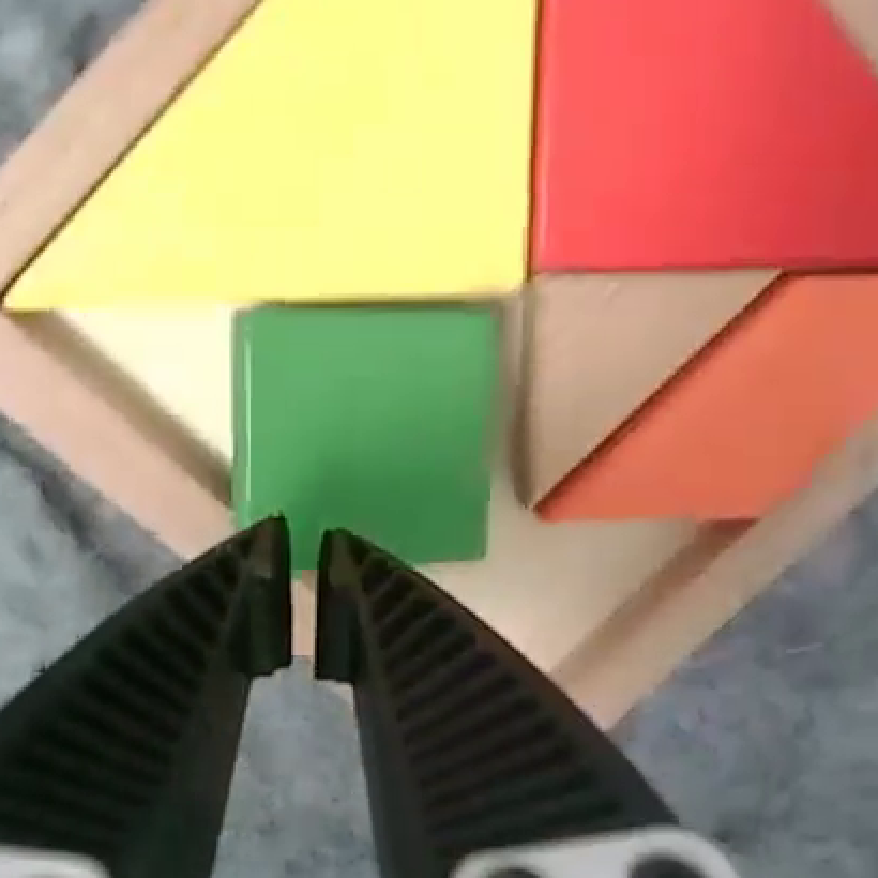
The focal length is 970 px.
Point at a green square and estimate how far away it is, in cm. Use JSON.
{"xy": [367, 422], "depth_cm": 13.5}
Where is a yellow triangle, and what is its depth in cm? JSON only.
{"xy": [330, 120], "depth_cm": 12.4}
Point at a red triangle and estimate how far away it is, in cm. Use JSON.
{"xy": [707, 91], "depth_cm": 12.6}
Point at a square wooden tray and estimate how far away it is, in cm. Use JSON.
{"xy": [33, 373], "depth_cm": 13.2}
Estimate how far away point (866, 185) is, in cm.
13.2
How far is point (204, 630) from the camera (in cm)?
10.5
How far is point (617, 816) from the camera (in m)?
0.081
